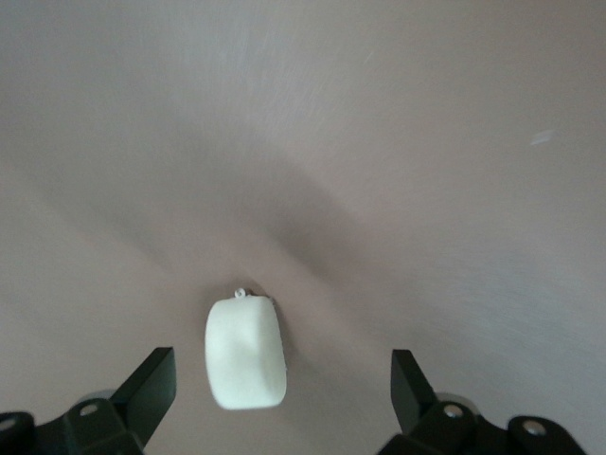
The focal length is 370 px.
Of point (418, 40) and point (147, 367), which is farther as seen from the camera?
point (418, 40)

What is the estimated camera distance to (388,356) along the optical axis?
0.224 metres

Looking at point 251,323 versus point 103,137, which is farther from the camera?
point 103,137

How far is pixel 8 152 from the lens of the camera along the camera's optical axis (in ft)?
0.755

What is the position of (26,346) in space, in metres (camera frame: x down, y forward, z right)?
(0.079, 0.252, -0.194)

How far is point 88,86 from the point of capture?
0.218 meters

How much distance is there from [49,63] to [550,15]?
28.0cm

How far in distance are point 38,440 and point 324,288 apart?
15.0 cm

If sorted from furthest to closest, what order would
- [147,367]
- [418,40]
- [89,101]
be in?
1. [89,101]
2. [418,40]
3. [147,367]

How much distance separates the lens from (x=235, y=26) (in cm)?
20.3

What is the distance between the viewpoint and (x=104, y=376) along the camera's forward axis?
249mm

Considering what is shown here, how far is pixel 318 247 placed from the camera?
218 millimetres

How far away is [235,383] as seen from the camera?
0.196m

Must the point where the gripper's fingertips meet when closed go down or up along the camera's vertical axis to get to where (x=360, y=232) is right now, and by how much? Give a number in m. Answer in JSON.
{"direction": "up", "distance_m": 0.062}

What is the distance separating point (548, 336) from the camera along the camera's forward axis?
21.2cm

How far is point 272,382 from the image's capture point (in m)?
0.201

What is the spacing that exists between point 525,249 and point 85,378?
29.3cm

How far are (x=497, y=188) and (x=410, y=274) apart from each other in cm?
6.8

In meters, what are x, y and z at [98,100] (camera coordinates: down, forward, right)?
(-0.079, 0.218, -0.124)

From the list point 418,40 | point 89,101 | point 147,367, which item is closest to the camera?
point 147,367

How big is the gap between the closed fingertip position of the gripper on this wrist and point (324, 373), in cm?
7.5

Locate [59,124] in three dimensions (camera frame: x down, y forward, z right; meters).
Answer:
(-0.066, 0.224, -0.152)

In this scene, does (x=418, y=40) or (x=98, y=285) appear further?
(x=98, y=285)

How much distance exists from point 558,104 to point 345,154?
0.376 ft

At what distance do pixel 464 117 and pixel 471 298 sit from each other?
102 mm

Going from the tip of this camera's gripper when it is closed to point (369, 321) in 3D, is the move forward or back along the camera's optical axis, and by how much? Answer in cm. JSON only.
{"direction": "forward", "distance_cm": 5.8}

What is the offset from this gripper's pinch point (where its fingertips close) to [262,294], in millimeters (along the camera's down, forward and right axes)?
(-24, 62, -16)
